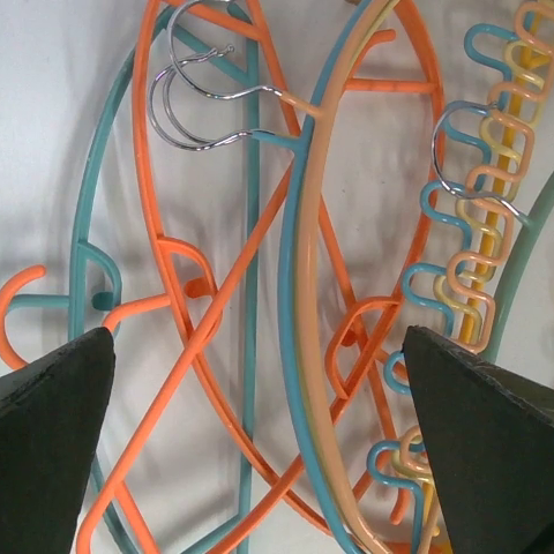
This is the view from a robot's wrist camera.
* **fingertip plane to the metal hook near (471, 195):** 0.118 m.
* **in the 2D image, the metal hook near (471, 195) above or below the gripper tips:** Above.
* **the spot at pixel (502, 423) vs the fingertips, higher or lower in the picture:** Lower.
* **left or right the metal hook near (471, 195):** Right.
